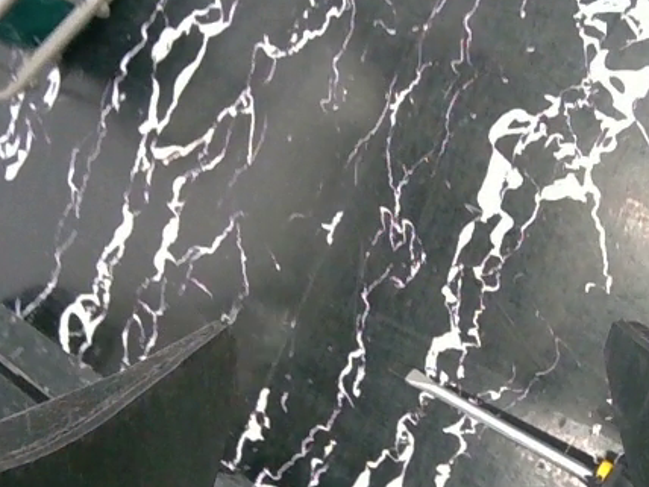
[request] Where along the depth axis is point x=264, y=465, counting from the camera?
[reply] ~330 mm.
[request] depth of point x=49, y=46
[reply] ~363 mm.
[request] Seen from the camera, which is farther off, point x=639, y=50 or point x=246, y=158?
[reply] Point x=246, y=158.
